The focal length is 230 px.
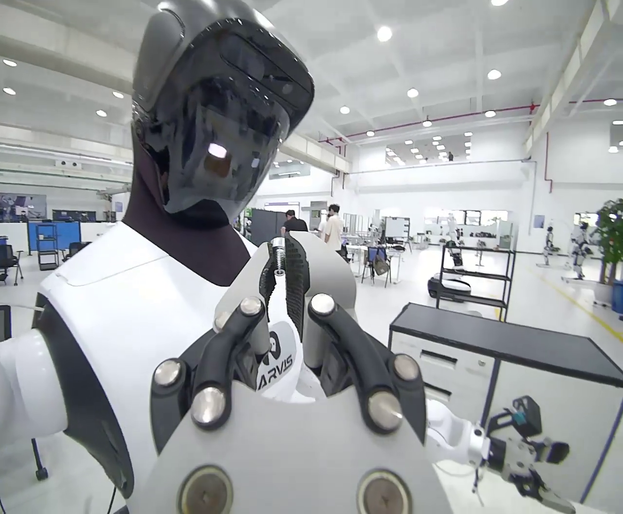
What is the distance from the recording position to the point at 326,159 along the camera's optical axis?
6.53m

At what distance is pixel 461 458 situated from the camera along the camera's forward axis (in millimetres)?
385

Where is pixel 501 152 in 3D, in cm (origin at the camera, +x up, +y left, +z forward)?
(227.6, -472.6, 514.8)

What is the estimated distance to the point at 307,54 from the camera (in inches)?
154.57

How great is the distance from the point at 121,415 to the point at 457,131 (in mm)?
7404

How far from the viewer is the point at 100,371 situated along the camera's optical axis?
0.582ft

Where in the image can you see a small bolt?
(279,254)

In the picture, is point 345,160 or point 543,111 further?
point 345,160

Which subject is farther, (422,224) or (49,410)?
(422,224)

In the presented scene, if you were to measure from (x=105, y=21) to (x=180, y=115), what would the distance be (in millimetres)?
4958

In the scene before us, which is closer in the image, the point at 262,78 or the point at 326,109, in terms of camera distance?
the point at 262,78

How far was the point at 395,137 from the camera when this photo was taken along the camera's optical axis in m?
6.19

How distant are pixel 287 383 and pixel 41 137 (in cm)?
748.0

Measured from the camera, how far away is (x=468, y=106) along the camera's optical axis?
5036 millimetres

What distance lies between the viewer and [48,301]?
19.5 centimetres

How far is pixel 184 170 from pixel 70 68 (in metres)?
4.81

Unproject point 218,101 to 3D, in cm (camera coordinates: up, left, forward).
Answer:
(13.6, 7.5, 21.3)

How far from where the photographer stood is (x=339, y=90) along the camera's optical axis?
4.76m
